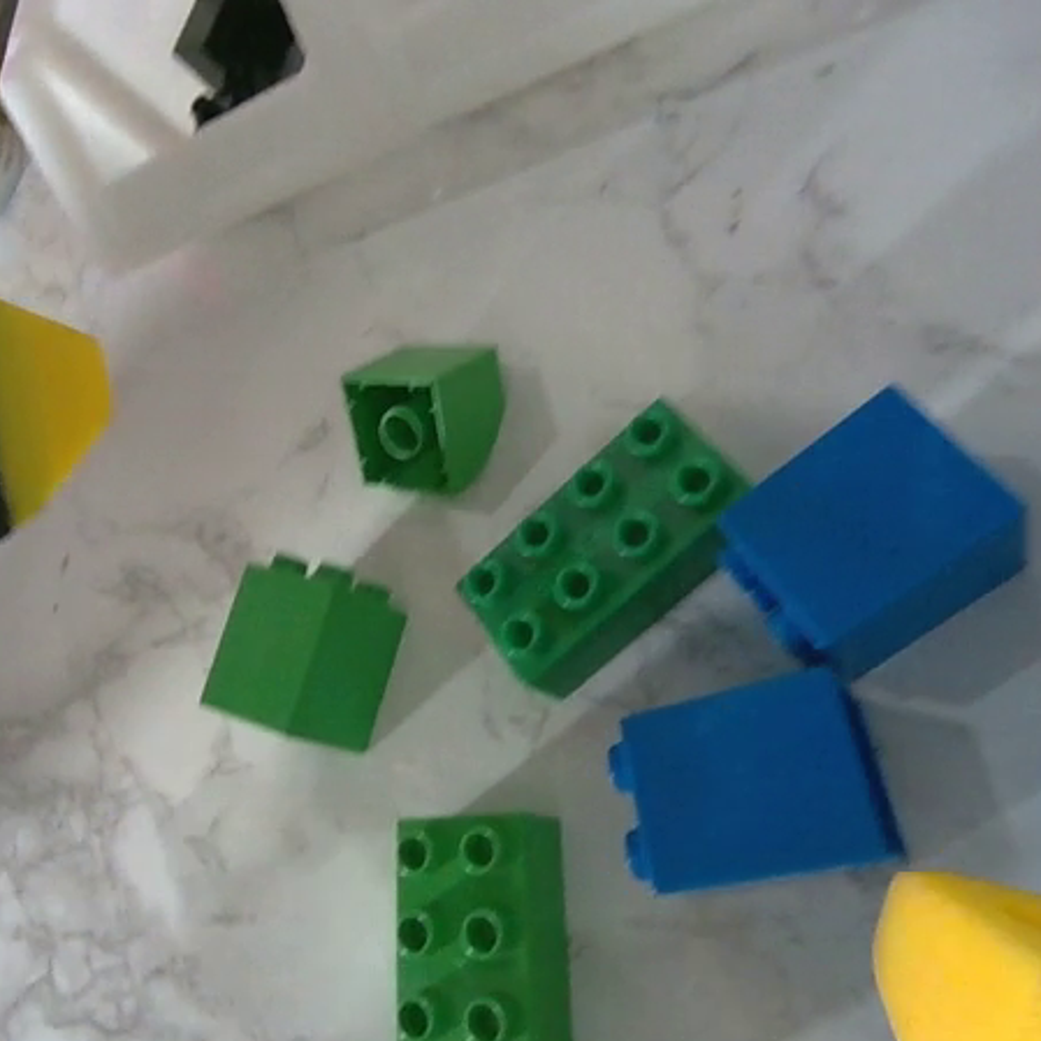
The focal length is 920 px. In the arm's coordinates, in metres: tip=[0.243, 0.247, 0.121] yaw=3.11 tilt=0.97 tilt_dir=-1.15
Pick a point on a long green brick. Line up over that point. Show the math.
Long green brick: pixel (483, 951)
Where the gripper would land: (730, 934)
Gap right in the image: about -0.042 m
Gap up in the image: about -0.003 m
Image right, in the arm's axes = (cos(yaw), sin(yaw)) = (cos(3.11), sin(3.11)) = (-1.000, 0.032)
Image up, in the arm's axes = (-sin(yaw), cos(yaw)) = (-0.032, -1.000)
Move = gap right * image right + gap up * image up = -0.042 * (-1.000, 0.032) + (-0.003) * (-0.032, -1.000) = (0.042, 0.002) m
Goal = tip + move = (0.243, 0.247) + (0.042, 0.002) = (0.285, 0.249) m
Distance to move = sqrt(0.042^2 + 0.002^2) = 0.042 m
Lined up before the move (within 0.02 m)? 0.042 >= 0.02, so no
